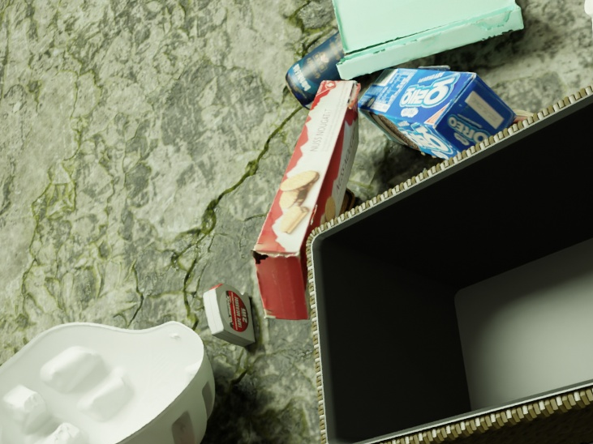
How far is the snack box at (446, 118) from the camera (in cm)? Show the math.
Opposite edges: (360, 112), (515, 112)
True size ≈ 14.3 cm
Size in pixels = 515 - 360 = 155 px
Focal length ≈ 740 px
Depth = focal length × true size / size in pixels = 740 × 14.3 / 155 = 68.3 cm
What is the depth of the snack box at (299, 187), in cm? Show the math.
Opposite edges: (346, 81), (271, 318)
True size ≈ 22.3 cm
Size in pixels = √((346 - 271)² + (318 - 81)²) = 249 px
Depth = focal length × true size / size in pixels = 740 × 22.3 / 249 = 66.3 cm
